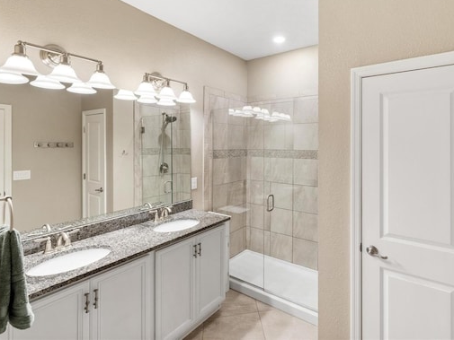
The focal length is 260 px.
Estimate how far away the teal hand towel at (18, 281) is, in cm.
95.8
